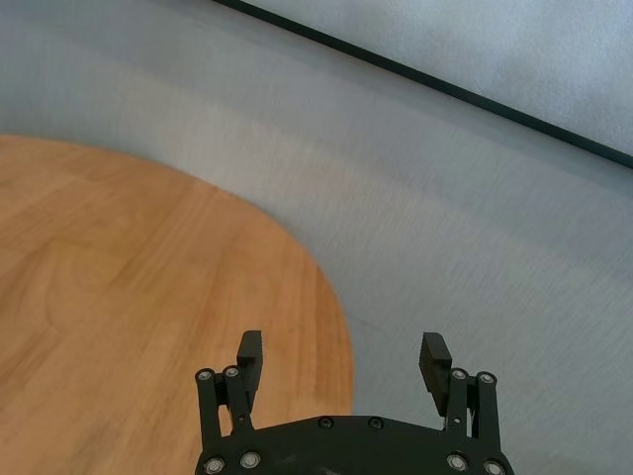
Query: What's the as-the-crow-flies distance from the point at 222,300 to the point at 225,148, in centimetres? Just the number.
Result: 27.1
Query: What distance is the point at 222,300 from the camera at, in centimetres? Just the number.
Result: 38.0
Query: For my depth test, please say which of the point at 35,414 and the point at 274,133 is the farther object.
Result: point at 274,133
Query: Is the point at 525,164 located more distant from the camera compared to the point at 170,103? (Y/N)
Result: N
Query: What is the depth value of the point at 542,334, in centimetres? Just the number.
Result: 55.1
